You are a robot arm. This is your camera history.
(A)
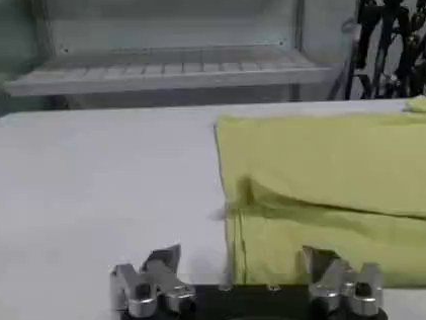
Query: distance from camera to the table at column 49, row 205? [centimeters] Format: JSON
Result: {"answer_cm": 29.8}
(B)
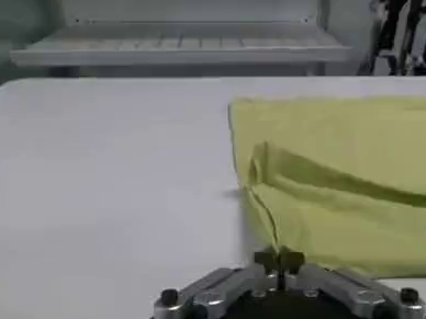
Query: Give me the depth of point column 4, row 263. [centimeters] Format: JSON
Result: {"answer_cm": 24.1}
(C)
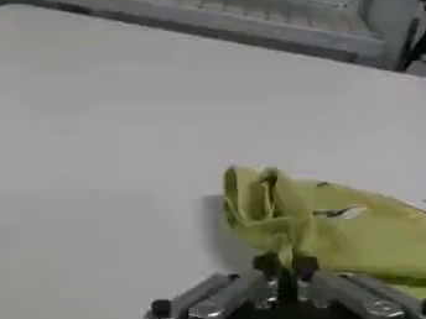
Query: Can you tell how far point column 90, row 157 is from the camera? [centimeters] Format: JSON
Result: {"answer_cm": 28.3}
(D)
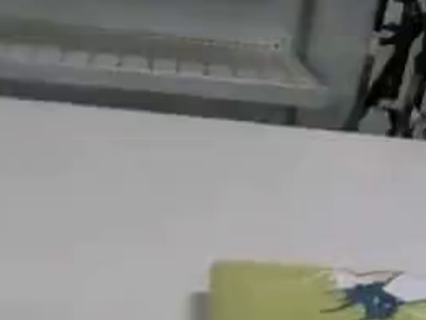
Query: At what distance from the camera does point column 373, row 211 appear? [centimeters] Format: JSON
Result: {"answer_cm": 43.4}
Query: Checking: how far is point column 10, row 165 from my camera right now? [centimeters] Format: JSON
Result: {"answer_cm": 42.8}
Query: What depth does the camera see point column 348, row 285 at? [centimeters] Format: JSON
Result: {"answer_cm": 30.5}
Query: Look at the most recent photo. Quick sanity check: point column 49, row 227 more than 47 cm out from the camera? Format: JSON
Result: {"answer": false}
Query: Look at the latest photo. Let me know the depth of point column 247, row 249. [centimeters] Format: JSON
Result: {"answer_cm": 35.3}
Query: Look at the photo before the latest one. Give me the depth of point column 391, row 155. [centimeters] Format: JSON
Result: {"answer_cm": 32.6}
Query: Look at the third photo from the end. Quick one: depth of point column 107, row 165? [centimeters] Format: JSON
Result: {"answer_cm": 34.3}
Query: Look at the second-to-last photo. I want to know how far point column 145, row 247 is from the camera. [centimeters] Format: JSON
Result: {"answer_cm": 21.9}
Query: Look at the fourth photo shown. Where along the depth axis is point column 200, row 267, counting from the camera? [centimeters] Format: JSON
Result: {"answer_cm": 32.5}
